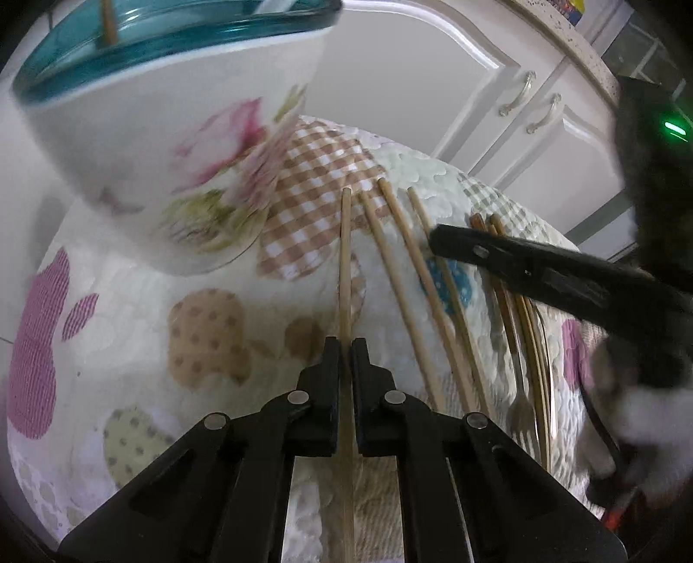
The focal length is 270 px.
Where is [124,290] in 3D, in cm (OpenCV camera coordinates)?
(-11.6, 0.4, 10.7)

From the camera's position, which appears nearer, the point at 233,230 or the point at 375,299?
the point at 233,230

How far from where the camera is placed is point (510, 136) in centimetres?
36.3

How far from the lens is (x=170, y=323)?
0.359 ft

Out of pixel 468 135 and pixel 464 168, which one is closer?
pixel 468 135

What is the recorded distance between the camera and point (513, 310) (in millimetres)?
172

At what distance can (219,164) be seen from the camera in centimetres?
6.4

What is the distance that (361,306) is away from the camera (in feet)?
0.46

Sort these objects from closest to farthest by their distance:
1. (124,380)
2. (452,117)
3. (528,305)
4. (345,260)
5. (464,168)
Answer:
(124,380) → (345,260) → (528,305) → (452,117) → (464,168)

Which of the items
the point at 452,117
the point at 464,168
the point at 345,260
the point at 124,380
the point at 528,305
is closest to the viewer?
the point at 124,380

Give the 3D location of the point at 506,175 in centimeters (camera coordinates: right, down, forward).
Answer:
(34.3, -22.7, 45.0)

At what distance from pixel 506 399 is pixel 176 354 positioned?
0.644ft

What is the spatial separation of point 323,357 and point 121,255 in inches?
4.98

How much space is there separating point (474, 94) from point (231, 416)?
1.593ft

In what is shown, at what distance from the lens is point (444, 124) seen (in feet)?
1.22

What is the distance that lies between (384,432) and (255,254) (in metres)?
0.11

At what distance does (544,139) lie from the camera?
13.48 inches

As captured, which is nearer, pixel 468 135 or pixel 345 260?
pixel 345 260

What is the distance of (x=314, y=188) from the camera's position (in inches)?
6.52

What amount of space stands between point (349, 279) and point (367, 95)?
0.35 metres

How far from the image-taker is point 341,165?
0.591ft

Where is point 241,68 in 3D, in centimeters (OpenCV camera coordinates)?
(-2.2, -4.6, 4.0)

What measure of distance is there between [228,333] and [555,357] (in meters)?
0.25
